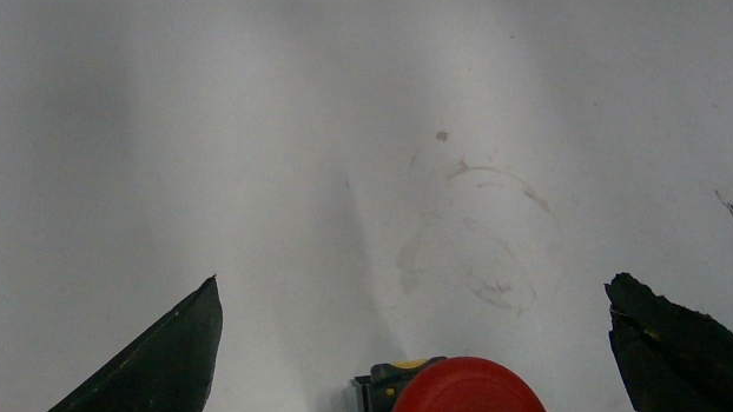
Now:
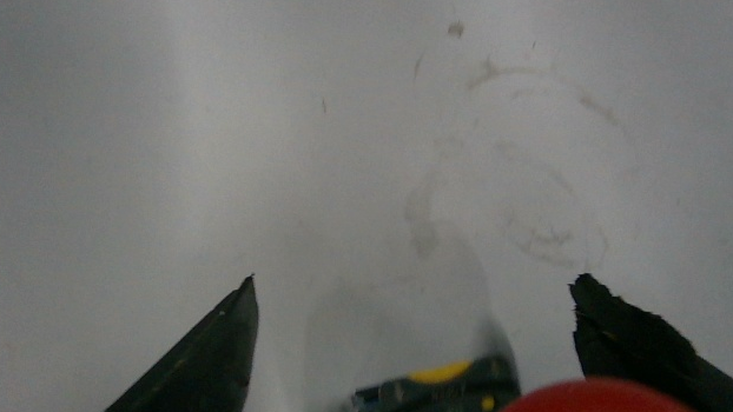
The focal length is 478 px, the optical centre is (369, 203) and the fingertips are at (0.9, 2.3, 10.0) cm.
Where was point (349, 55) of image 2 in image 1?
[366, 148]
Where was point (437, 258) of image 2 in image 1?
[417, 295]
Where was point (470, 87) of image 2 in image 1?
[449, 178]
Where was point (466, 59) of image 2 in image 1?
[447, 157]
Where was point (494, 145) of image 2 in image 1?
[462, 220]
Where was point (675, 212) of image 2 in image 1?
[585, 277]
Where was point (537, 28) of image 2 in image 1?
[499, 139]
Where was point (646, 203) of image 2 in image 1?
[565, 269]
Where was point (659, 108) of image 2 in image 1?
[580, 203]
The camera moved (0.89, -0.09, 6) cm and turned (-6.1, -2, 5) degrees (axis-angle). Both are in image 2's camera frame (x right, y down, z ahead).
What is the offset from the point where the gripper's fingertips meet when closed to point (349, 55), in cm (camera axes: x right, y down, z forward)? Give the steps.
In image 1: (366, 148)
Lens distortion: small
With the camera's turn undone = (366, 148) rotated by (6.1, 2, -5) degrees = (376, 95)
Shift in y = 95 - 55 = 40 px
Pixels from centre = 95 - 203 = -108 px
Depth = (focal length × move down - pixels from centre × move ahead) / shift = (478 × (-0.09) - (-108) × 6) / 40 = (-43.02 - (-648)) / 40 = 604.98 / 40 = 15.1 cm
Right of the camera = (x - centre x) × depth / focal length = (349 - 369) × 15.1 / 478 = -0.6 cm
Down from the camera = (y - centre y) × depth / focal length = (55 - 203) × 15.1 / 478 = -4.7 cm
From the fingertips = (right, down, depth) - fingertips = (-0.6, -4.7, 15.1) - (0.9, 2.3, 10.0) = (-1.5, -7.0, 5.1) cm
Would closing now pinch that exact spot? no
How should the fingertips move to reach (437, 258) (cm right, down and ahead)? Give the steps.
In image 1: (417, 295)
Lens distortion: small
With the camera's turn undone = (417, 295) rotated by (6.1, 2, -5) degrees = (439, 238)
Shift in y = 238 - 258 = -20 px
Pixels from centre = 238 - 203 = 35 px
Depth = (focal length × move down - pixels from centre × move ahead) / shift = (478 × (-0.09) - 35 × 6) / (-20) = (-43.02 - 210) / (-20) = -253.02 / (-20) = 12.7 cm
Right of the camera = (x - centre x) × depth / focal length = (437 - 369) × 12.7 / 478 = 1.8 cm
Down from the camera = (y - centre y) × depth / focal length = (258 - 203) × 12.7 / 478 = 1.5 cm
From the fingertips = (right, down, depth) - fingertips = (1.8, 1.5, 12.7) - (0.9, 2.3, 10.0) = (0.9, -0.8, 2.7) cm
Would closing now pinch that exact spot? no
